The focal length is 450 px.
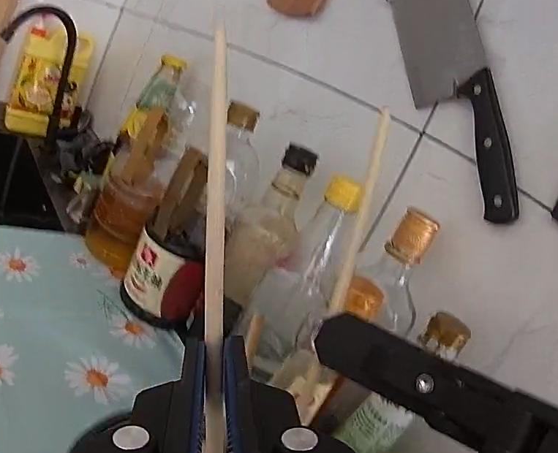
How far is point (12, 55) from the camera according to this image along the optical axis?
2.588 ft

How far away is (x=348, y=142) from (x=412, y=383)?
1.150ft

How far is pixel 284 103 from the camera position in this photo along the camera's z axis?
514 millimetres

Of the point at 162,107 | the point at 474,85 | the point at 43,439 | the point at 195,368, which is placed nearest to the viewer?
the point at 195,368

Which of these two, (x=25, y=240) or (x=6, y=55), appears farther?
(x=6, y=55)

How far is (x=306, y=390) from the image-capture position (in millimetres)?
318

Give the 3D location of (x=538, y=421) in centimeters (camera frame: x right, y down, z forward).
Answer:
(6.1, 4.3, 8.4)

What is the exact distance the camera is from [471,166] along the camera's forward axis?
0.354 metres

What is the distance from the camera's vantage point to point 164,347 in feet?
1.536

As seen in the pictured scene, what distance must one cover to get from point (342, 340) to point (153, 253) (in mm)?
360

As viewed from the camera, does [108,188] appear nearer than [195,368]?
No

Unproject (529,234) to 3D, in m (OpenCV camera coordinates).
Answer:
(0.196, 0.005, 0.315)

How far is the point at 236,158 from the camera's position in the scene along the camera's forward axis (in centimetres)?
46.6

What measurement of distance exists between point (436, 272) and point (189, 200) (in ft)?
0.840

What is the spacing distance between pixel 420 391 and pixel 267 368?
301 mm

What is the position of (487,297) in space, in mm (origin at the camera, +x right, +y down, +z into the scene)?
(169, 55, 334)

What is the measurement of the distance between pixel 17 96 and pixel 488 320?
92.3 centimetres

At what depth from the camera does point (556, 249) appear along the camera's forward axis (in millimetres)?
298

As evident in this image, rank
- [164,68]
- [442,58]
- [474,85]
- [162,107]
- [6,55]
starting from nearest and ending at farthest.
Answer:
[474,85]
[442,58]
[162,107]
[164,68]
[6,55]

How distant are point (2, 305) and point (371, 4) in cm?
49.9

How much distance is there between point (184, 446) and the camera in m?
0.076

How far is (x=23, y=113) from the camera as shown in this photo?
0.817 m

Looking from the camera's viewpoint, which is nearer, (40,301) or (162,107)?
(40,301)
